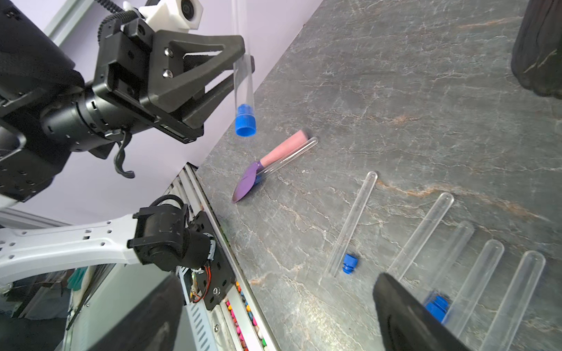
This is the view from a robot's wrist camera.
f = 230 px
(1) Find the depth of point [30, 157].
Solution: 19.0 cm.
(2) Find the depth of point [312, 124].
Solution: 46.0 cm.
(3) Find the depth of point [456, 234].
Solution: 26.2 cm.
(4) Find the depth of point [272, 42].
Solution: 64.9 cm.
(5) Find the depth of point [41, 310].
Solution: 94.8 cm.
(6) Find the depth of point [275, 269].
Solution: 37.8 cm.
(7) For this image, determine the depth of point [285, 196].
Solution: 42.5 cm.
